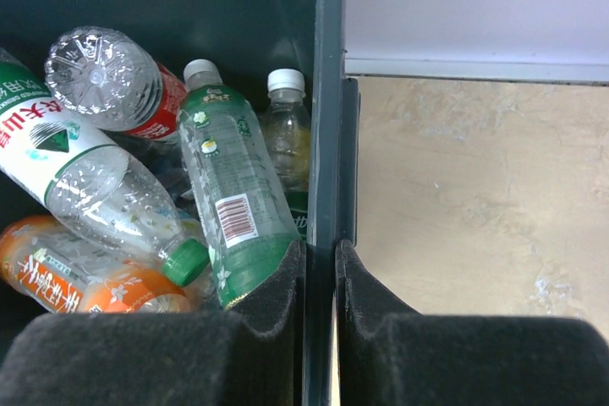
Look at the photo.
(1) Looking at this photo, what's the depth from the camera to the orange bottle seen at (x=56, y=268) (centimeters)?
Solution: 23.3 centimeters.
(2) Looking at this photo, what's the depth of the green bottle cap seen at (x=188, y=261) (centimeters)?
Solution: 23.3 centimeters.
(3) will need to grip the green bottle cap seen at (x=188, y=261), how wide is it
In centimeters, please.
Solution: 2.8 centimeters.
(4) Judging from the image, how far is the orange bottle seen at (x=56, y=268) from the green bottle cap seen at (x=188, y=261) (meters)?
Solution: 0.086 meters.
